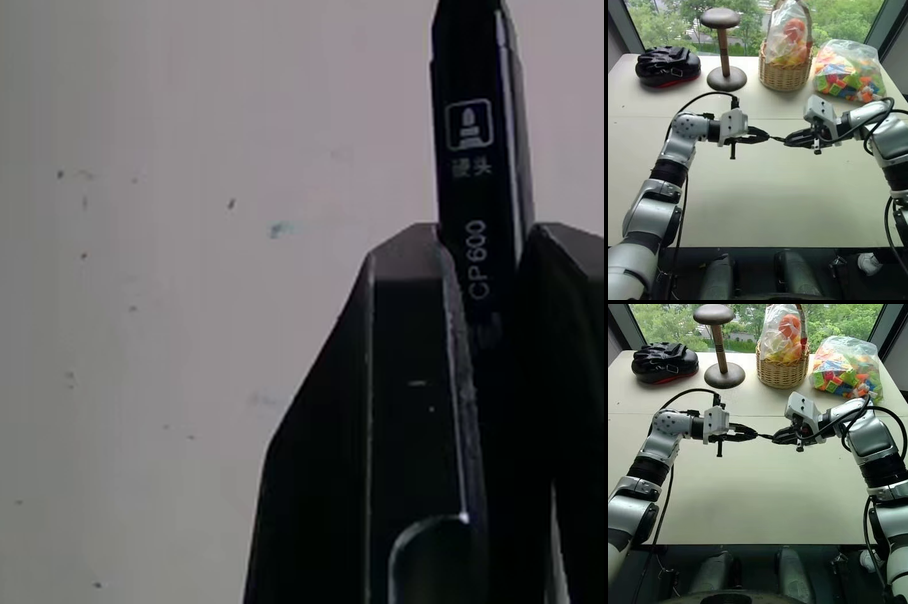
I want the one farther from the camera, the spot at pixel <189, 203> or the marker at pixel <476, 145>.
the spot at pixel <189, 203>
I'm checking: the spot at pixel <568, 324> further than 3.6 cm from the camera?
yes
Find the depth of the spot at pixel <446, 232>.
about 9.8 cm
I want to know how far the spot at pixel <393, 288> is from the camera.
about 8.0 cm
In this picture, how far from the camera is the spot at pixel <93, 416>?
about 19.7 cm
